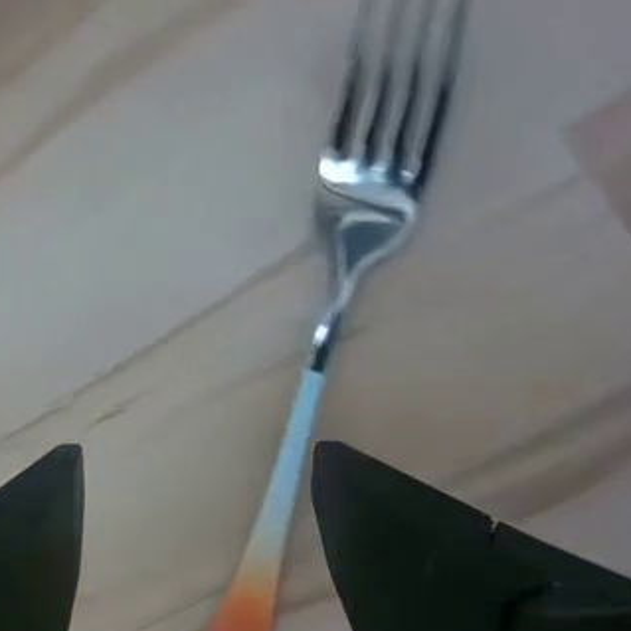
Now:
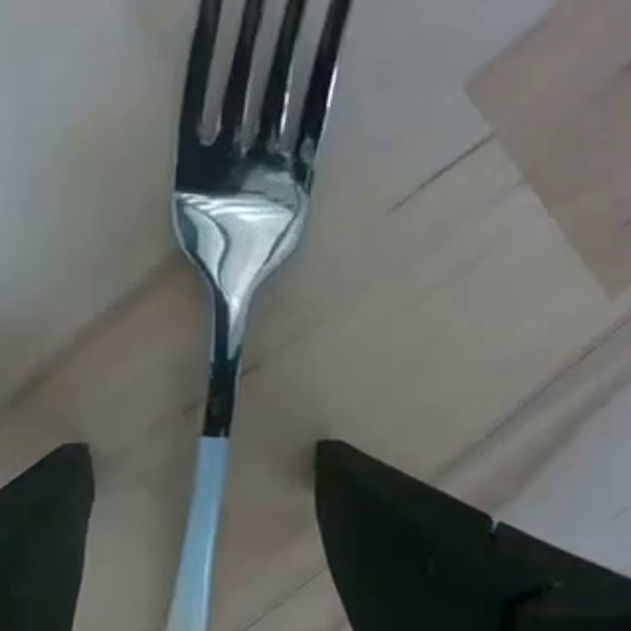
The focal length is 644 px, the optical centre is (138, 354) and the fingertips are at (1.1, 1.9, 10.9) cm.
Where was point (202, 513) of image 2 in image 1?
[295, 432]
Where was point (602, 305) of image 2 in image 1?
out of view
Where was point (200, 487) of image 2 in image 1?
[297, 412]
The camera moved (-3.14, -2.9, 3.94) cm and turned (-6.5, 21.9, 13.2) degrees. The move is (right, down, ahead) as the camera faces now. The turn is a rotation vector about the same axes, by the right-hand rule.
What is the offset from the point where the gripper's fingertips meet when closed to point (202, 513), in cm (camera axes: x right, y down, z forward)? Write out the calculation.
Match in image 1: (295, 432)
Lens distortion: small
With the camera's turn undone = (295, 432) rotated by (6.5, -21.9, -13.2) degrees = (52, 349)
Disparity in y = 349 - 513 = -164 px
Pixels from centre = 349 - 354 = -5 px
Depth = (focal length * move down - pixels from centre * move ahead) / disparity = (644 * (-2.9) - (-5) * 3.94) / (-164) = (-1867.6 - (-19.7)) / (-164) = -1847.9 / (-164) = 11.3 cm
Right of the camera = (x - centre x) * depth / focal length = (202 - 138) * 11.3 / 644 = 1.1 cm
Down from the camera = (y - centre y) * depth / focal length = (513 - 354) * 11.3 / 644 = 2.8 cm
Offset = (right, down, depth) - fingertips = (1.1, 2.8, 11.3) - (1.1, 1.9, 10.9) = (0.0, 0.9, 0.4) cm
If I closed now, would that point be between the fingertips? maybe
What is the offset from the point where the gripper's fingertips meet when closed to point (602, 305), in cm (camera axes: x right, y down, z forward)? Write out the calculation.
Match in image 1: out of view, so can't triangulate
Depth ≈ 10.8 cm
Right of the camera = (x - centre x) * depth / focal length = (602 - 138) * 10.8 / 644 = 7.8 cm
Down from the camera = (y - centre y) * depth / focal length = (305 - 354) * 10.8 / 644 = -0.8 cm
Offset = (right, down, depth) - fingertips = (7.8, -0.8, 10.8) - (1.1, 1.9, 10.9) = (6.7, -2.7, -0.1) cm
If I closed now, would that point be between the fingertips? no
